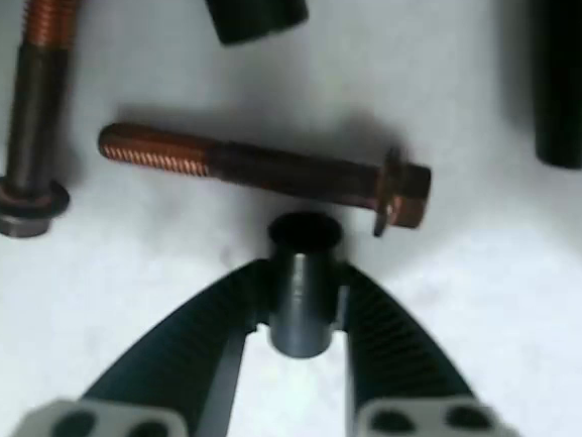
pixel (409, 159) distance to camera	97 mm
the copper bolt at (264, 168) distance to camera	93 mm
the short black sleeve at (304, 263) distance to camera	103 mm
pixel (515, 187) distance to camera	96 mm
